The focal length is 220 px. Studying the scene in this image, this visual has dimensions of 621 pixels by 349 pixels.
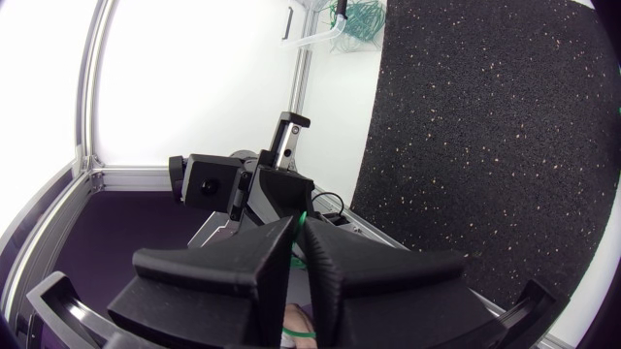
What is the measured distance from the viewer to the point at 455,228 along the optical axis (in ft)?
1.069

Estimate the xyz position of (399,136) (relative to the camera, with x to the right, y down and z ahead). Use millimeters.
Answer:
(213, -60, 446)

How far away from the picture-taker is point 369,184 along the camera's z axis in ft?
1.711

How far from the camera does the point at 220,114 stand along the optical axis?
27.69 inches

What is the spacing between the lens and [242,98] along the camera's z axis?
724 mm

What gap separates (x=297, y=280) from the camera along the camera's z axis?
1.623 metres

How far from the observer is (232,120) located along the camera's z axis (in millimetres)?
732

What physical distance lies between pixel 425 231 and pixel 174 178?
446 mm

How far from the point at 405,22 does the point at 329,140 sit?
40.8 cm

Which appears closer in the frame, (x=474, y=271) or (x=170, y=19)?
(x=474, y=271)

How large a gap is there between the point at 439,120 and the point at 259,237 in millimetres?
419

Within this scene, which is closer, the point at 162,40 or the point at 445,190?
the point at 445,190

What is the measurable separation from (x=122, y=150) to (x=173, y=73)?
30.7 cm

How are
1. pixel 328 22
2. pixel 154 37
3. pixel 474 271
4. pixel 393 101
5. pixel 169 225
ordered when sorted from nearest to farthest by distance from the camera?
pixel 474 271
pixel 393 101
pixel 154 37
pixel 328 22
pixel 169 225

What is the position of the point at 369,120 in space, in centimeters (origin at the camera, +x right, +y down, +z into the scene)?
(17.2, -10.9, 53.5)

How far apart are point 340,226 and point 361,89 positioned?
1.178 feet

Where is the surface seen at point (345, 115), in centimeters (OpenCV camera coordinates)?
(12.7, -13.6, 61.0)

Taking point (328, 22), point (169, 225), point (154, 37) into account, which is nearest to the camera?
point (154, 37)

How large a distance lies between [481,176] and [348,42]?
17.70 inches

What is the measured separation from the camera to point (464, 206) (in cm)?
31.4

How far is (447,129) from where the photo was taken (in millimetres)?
346

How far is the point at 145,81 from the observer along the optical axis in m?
0.533

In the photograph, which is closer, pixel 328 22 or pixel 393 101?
pixel 393 101
